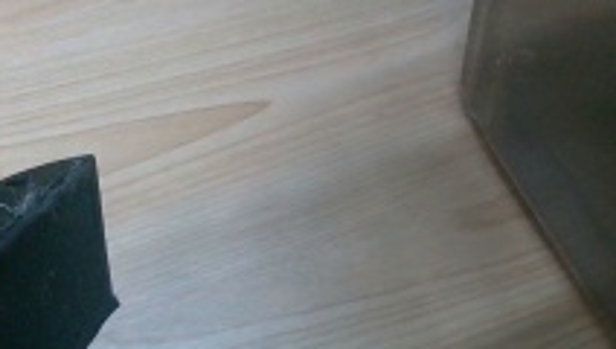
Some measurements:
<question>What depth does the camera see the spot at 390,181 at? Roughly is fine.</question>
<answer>Approx. 17 cm</answer>
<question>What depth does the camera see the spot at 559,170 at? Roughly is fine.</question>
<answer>Approx. 15 cm</answer>
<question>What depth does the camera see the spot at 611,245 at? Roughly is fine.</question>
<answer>Approx. 14 cm</answer>
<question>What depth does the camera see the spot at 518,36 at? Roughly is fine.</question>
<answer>Approx. 15 cm</answer>
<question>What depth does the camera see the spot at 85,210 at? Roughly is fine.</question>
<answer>Approx. 9 cm</answer>
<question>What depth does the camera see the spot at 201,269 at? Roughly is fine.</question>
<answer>Approx. 15 cm</answer>
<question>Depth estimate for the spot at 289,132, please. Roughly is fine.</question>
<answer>Approx. 18 cm</answer>
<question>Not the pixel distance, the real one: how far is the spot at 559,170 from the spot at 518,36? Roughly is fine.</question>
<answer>Approx. 3 cm</answer>
